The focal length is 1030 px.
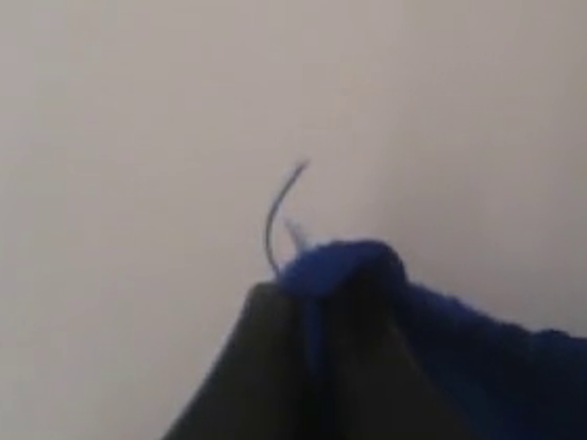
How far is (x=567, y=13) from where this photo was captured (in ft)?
0.613

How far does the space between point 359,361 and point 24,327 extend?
0.263ft

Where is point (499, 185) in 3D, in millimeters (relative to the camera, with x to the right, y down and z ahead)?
(35, -6, 176)

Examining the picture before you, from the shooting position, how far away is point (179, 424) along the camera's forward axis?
0.292 feet

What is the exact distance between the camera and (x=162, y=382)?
0.529ft

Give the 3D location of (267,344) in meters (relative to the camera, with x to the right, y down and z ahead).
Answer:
(-0.002, 0.012, 0.101)

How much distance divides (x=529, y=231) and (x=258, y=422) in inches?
3.78

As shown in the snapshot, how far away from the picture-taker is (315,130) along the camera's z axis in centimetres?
17.6

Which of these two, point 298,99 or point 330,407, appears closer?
point 330,407

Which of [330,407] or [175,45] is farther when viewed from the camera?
[175,45]

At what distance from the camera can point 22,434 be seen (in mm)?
157

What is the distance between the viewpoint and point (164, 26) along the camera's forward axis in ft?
0.591

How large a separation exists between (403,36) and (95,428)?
84 millimetres

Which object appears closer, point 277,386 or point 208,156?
point 277,386

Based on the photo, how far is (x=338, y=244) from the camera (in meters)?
0.168

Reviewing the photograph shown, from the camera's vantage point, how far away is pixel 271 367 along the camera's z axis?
9.6cm

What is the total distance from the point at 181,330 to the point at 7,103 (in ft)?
0.160

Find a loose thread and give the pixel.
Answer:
[269, 229]
